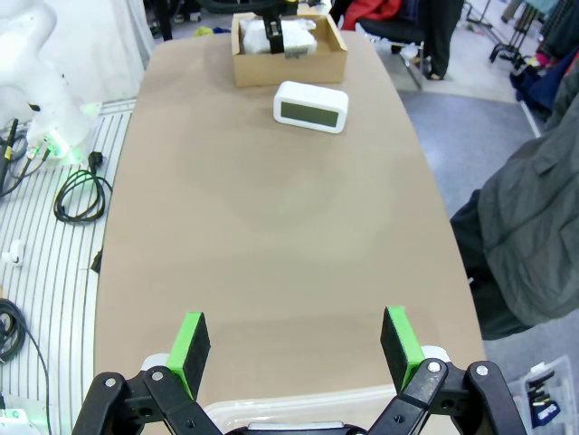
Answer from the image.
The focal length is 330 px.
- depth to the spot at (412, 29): 6 feet.
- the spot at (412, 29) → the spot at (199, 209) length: 7 feet.
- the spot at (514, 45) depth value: 8 feet.
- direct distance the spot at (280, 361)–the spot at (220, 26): 9 feet.
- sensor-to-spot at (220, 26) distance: 8 feet.
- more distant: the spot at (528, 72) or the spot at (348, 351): The spot at (528, 72).
